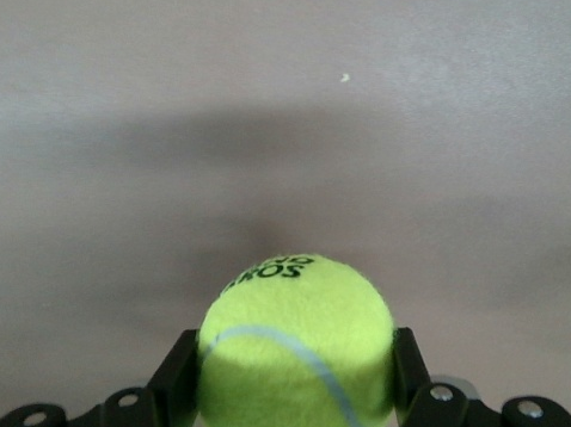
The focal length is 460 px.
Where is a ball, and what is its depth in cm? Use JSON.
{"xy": [296, 338], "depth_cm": 12.3}
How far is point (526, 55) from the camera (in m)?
0.239
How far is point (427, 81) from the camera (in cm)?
24.4
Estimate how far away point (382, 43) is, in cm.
24.2
